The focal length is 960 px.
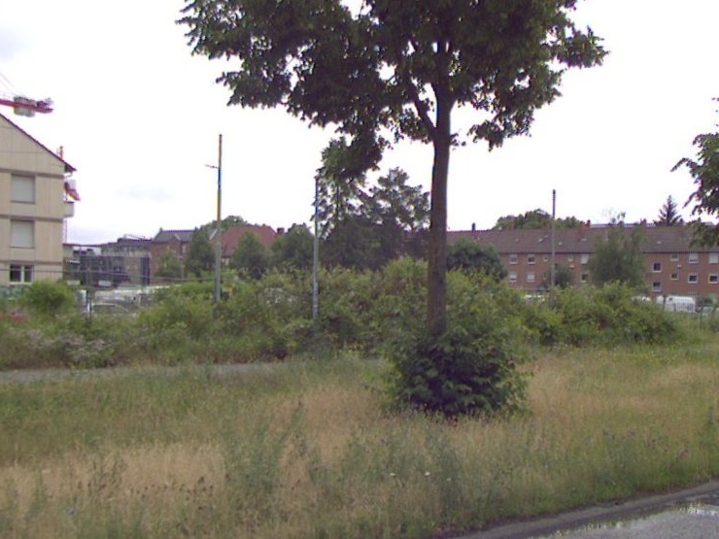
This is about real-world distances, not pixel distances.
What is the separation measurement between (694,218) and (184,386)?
1258cm

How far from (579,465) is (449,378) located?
14.8ft

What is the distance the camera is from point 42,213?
61.4m

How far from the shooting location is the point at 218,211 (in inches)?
1766

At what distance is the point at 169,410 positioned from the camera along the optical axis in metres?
11.8

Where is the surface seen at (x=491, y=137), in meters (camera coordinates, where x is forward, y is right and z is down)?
(14.37, 1.91, -1.85)

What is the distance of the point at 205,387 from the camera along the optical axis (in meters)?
13.7

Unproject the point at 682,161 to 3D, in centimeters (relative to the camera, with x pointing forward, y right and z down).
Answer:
(2078, 674, -217)

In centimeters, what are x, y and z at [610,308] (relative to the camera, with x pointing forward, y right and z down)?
(3386, 862, 130)

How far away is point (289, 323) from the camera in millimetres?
22931

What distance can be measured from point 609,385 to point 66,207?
51.4 meters

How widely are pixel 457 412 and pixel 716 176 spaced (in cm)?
1048

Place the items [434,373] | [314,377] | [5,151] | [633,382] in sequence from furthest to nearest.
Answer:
[5,151], [633,382], [314,377], [434,373]

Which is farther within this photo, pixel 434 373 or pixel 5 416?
pixel 434 373

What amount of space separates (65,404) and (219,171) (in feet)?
110

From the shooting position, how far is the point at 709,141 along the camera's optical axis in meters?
20.3

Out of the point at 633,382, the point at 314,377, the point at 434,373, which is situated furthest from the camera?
the point at 633,382

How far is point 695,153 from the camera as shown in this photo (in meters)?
20.8

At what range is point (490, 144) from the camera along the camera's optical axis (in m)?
14.4

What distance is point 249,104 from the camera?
12.7m

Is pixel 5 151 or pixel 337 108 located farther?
pixel 5 151

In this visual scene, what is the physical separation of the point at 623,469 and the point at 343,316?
55.0 ft
